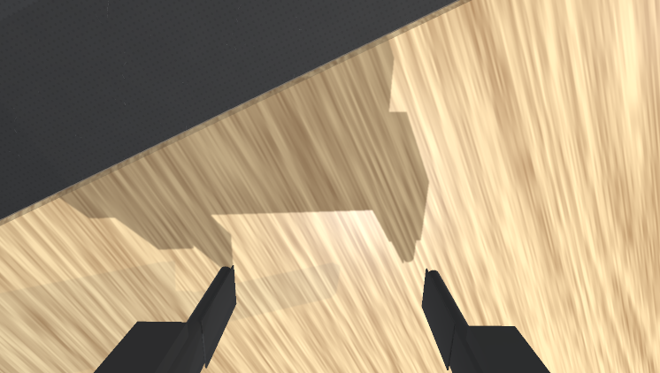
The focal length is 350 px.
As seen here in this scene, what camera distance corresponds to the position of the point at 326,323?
19.2 centimetres

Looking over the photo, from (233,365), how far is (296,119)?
145mm

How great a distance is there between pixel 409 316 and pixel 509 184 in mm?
91

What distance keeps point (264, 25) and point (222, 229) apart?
84.4 cm

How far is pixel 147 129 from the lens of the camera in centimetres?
95.9

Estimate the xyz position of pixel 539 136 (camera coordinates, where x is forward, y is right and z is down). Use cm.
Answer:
(16.3, 10.0, -2.4)

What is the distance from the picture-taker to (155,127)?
958 millimetres

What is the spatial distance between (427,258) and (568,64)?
0.112 metres

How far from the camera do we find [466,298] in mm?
192

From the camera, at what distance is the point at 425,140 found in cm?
16.0

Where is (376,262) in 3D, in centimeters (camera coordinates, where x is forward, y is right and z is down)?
(18.1, 2.5, 4.1)

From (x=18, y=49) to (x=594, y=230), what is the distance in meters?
1.193

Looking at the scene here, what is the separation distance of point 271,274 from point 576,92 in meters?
0.171

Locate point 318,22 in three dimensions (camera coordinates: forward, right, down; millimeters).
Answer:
(894, -27, -416)

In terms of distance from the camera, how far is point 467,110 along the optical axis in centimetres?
15.7

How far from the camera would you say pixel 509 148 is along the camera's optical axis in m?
0.164

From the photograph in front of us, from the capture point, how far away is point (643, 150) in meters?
0.168

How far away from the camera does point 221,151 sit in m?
0.157
